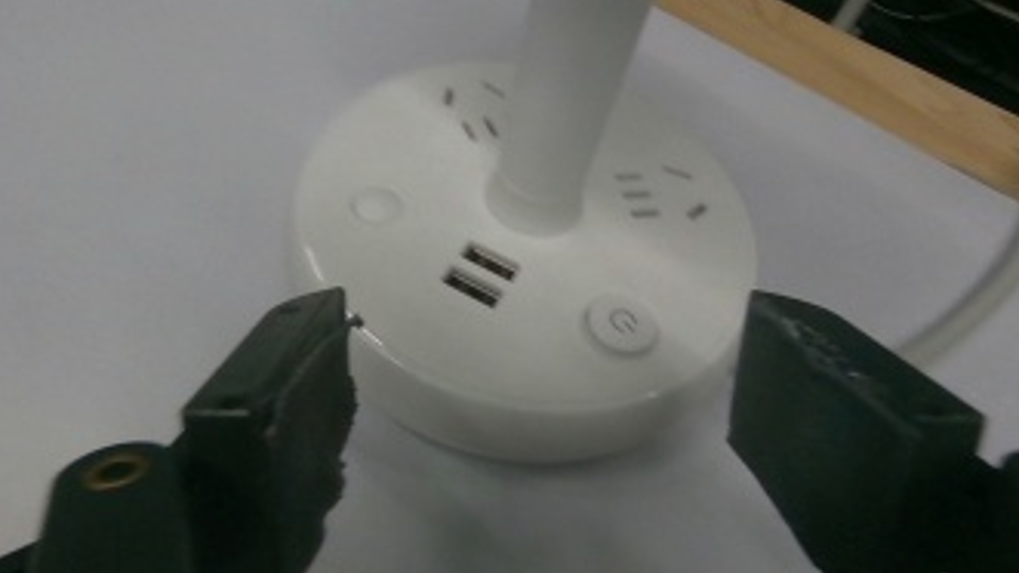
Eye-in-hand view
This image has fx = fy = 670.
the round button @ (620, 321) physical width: 1.6 centimetres
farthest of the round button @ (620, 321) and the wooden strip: the wooden strip
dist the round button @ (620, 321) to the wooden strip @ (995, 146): 25.6 centimetres
